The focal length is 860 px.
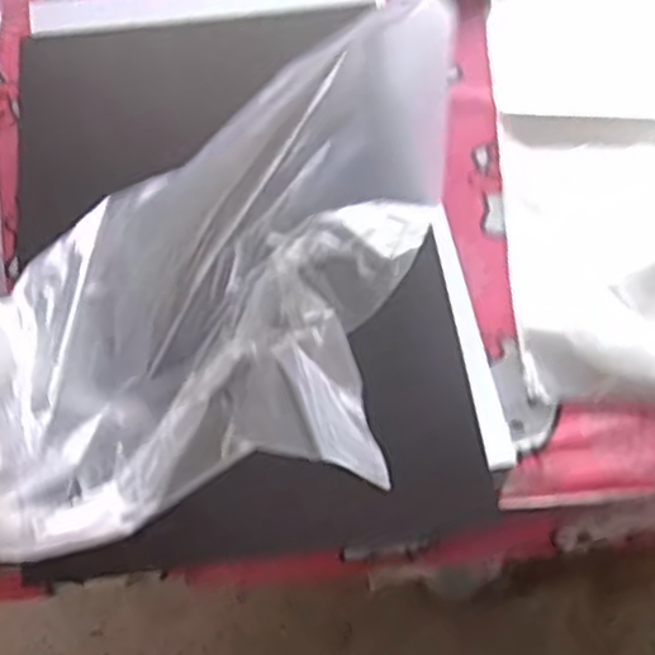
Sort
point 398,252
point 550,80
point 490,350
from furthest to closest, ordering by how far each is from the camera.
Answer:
point 550,80, point 490,350, point 398,252

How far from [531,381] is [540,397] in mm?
10

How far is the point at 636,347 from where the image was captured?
545 mm

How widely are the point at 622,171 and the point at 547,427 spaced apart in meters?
0.19

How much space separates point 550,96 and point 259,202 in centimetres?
35.3

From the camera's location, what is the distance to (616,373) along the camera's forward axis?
1.766ft

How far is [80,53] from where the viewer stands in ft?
2.03

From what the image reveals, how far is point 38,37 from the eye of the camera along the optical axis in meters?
0.60

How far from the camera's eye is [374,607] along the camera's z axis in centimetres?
126.9

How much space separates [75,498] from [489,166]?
15.19 inches

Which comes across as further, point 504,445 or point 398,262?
point 504,445

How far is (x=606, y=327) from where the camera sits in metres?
0.55

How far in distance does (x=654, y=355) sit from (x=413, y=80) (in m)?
0.27

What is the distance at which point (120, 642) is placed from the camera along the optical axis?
49.10 inches

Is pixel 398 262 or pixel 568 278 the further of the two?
pixel 568 278

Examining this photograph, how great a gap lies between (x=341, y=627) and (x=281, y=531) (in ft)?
2.67

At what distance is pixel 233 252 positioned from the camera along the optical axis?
40.3 cm

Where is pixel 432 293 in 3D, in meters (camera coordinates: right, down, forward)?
(0.061, -0.020, 0.512)

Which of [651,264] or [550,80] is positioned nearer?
[651,264]

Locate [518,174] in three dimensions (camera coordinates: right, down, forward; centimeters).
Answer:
(12.9, -10.4, 60.2)

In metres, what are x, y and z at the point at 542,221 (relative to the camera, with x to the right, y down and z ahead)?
(0.139, -0.069, 0.579)

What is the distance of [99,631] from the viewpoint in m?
1.25

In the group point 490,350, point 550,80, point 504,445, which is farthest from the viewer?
point 550,80
